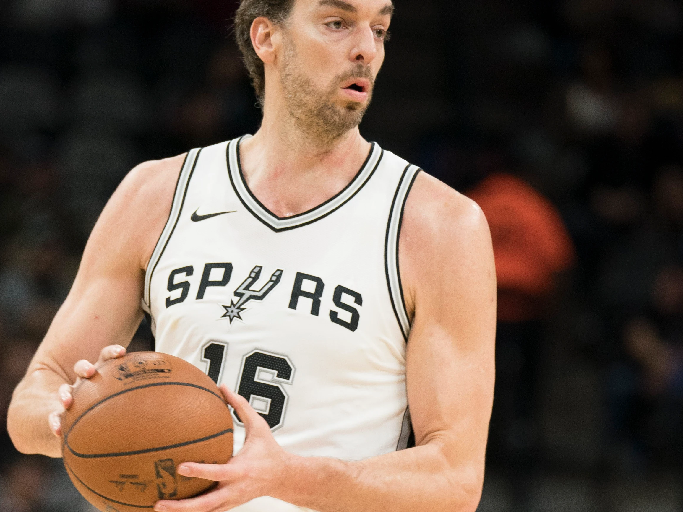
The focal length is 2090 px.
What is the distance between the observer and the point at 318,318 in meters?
5.67

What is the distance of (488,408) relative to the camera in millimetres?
5774

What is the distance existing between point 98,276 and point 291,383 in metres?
0.91

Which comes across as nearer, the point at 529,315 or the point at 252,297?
the point at 252,297

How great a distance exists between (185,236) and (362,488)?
47.2 inches

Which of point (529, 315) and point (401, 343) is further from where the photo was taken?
point (529, 315)

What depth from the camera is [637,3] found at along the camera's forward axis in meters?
20.3

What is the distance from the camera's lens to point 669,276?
1557 cm

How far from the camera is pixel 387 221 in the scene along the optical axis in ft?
19.5

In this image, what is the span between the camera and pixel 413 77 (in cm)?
2141

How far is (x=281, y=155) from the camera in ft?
20.7

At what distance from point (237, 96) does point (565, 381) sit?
3804 millimetres

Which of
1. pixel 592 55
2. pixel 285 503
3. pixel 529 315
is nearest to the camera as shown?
pixel 285 503

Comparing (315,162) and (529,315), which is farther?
(529,315)

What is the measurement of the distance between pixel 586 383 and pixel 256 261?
11557mm

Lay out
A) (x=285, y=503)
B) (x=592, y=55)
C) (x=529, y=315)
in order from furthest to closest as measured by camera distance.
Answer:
(x=592, y=55), (x=529, y=315), (x=285, y=503)

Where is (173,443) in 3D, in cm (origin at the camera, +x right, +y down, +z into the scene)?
(-39, 43, 479)

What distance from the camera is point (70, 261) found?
17187 millimetres

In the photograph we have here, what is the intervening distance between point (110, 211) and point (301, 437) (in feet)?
3.71

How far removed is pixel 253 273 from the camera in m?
5.86

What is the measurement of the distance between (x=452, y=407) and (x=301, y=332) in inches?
17.9

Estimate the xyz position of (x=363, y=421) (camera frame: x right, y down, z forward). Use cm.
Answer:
(6, 46, 575)

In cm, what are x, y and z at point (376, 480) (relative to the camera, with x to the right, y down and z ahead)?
(9, 57, 526)
